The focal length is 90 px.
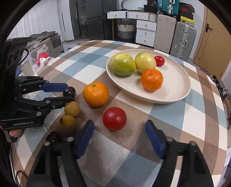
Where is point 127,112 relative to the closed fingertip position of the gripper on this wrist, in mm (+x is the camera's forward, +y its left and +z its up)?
(8, -12, 16)

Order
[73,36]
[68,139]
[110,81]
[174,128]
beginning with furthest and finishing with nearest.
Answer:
1. [73,36]
2. [110,81]
3. [174,128]
4. [68,139]

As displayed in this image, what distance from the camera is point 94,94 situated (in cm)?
12.1

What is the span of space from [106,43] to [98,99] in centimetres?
34.1

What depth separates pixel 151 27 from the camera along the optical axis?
3.287ft

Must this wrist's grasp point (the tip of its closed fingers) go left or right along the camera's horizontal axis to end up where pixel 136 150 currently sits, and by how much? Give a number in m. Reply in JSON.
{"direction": "right", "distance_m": 0.021}

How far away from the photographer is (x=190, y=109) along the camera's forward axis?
5.37 inches

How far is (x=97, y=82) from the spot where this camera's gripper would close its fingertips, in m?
0.071

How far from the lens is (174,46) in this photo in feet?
3.407

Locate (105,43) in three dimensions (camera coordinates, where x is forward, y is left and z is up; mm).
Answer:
(347, 66, 261)

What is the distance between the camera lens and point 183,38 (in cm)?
82.3

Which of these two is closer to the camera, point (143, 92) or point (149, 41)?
point (143, 92)

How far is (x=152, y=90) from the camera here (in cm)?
16.0

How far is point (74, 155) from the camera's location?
0.177 feet

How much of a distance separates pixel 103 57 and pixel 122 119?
8.66 inches

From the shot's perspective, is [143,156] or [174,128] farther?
[174,128]

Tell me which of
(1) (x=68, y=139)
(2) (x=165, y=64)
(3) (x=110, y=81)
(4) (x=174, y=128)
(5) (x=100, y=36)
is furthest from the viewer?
(5) (x=100, y=36)

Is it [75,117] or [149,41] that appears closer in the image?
[75,117]

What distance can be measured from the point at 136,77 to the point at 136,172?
0.175 m

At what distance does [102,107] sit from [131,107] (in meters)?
0.047

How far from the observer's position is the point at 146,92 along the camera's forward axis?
15.8cm

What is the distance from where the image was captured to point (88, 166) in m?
0.087

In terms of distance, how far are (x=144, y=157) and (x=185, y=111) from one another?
11.4cm

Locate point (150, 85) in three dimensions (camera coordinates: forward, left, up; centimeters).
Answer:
(14.1, -5.1, 2.4)

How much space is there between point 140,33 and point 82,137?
169.3cm

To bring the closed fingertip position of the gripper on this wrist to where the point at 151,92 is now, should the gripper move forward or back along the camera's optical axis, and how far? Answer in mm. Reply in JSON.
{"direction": "forward", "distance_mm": 28}

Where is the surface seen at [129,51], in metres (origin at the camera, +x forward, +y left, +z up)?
(0.227, -0.027, 0.138)
